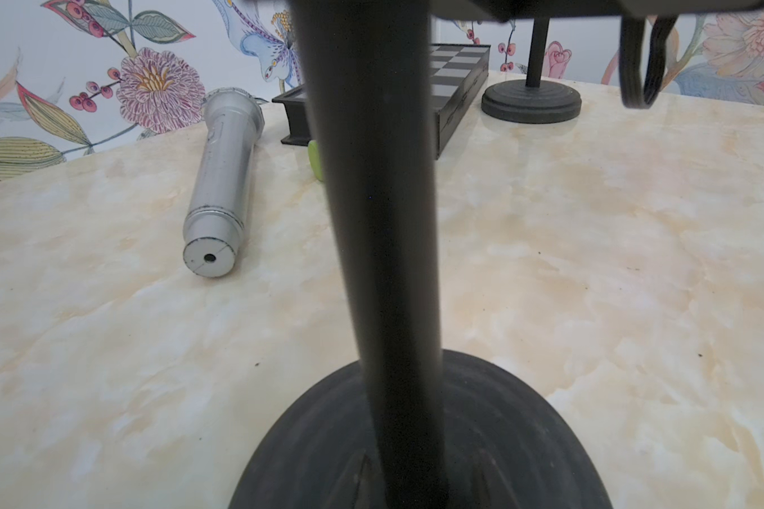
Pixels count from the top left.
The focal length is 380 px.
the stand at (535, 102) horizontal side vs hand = right
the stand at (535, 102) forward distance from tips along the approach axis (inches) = 15
